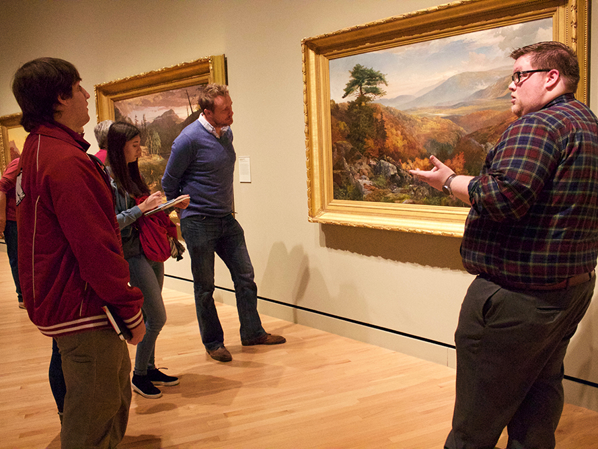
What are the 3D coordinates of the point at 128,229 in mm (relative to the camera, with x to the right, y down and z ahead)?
(-1079, 34, 3528)

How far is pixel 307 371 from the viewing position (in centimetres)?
430

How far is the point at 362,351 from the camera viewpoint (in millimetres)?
4717

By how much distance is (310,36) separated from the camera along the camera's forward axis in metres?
5.05

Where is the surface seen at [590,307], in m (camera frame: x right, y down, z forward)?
(1.82, 0.52, 3.48)

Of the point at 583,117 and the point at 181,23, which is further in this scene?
the point at 181,23

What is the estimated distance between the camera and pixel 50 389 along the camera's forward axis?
13.6 feet

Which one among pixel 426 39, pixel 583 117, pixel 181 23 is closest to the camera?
pixel 583 117

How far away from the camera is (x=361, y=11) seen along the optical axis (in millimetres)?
4576

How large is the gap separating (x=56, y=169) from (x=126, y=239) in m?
1.51

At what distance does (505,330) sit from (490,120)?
2.05 metres

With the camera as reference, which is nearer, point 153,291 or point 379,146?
point 153,291

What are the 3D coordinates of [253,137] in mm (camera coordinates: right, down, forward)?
(-479, -908, 5838)

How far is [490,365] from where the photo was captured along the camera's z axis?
2.29 metres

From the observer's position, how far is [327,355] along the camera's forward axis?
4.64m

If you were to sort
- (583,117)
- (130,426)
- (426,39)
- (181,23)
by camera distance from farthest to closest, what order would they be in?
(181,23) > (426,39) > (130,426) > (583,117)

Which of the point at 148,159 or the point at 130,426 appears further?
the point at 148,159

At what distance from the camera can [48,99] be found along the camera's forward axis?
7.17 ft

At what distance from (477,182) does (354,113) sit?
8.70ft

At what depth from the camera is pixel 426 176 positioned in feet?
7.97

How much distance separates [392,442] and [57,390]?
188 cm

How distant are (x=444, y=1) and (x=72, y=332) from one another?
11.0 ft

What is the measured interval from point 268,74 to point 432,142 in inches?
81.5
